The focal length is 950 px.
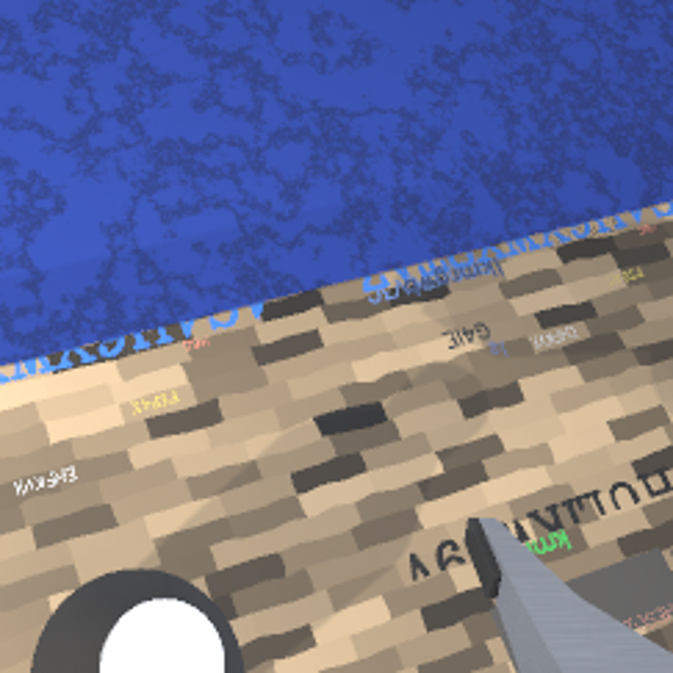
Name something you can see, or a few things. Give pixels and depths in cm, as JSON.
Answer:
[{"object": "bottle", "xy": [139, 646], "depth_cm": 23.1}]

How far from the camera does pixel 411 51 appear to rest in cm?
164.4

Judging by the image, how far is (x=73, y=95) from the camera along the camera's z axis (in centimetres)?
141.4

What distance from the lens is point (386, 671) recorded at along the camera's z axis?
0.435m

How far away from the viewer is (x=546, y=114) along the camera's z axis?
65.81 inches

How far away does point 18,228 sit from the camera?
1.299m

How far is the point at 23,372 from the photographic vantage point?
1.435ft
